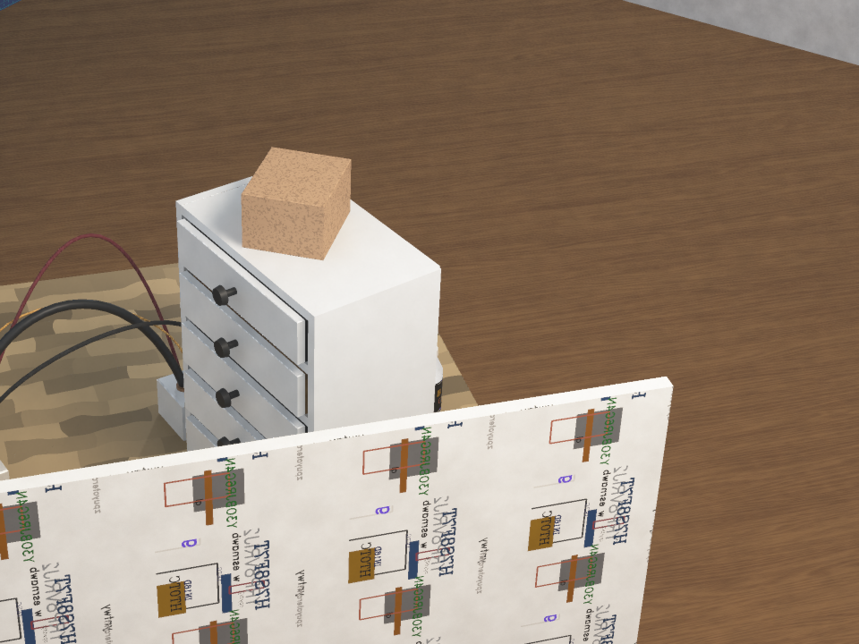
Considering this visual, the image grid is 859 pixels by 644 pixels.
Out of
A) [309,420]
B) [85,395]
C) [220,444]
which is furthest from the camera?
[85,395]

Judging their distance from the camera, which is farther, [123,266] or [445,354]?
[123,266]

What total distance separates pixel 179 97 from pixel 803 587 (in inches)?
98.45

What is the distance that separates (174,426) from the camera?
276.8 cm

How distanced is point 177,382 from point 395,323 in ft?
1.658

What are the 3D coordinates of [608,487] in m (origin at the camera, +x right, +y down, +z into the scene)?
(0.213, 0.197, 2.187)

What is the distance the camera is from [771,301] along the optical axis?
4554 millimetres

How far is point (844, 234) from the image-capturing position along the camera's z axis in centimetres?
483.4

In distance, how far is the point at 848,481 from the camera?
397.9cm

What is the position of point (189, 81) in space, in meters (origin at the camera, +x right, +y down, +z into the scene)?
(-0.710, -0.710, 5.405)

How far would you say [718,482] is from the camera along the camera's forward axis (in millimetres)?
3958

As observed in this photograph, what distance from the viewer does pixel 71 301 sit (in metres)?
2.562

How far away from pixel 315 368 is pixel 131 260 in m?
0.478

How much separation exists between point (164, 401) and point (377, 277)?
0.564 metres

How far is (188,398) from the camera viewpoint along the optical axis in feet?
8.666

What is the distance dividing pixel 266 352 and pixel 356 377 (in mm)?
123

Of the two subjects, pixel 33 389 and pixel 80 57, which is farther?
pixel 80 57

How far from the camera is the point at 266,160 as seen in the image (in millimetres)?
2428

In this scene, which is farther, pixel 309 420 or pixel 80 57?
pixel 80 57

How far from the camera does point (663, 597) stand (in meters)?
3.651

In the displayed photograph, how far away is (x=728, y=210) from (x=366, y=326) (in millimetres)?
2737

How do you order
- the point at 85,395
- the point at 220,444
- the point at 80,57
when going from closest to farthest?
the point at 220,444
the point at 85,395
the point at 80,57

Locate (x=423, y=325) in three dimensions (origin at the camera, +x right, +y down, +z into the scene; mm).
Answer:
(-8, 4, 2409)
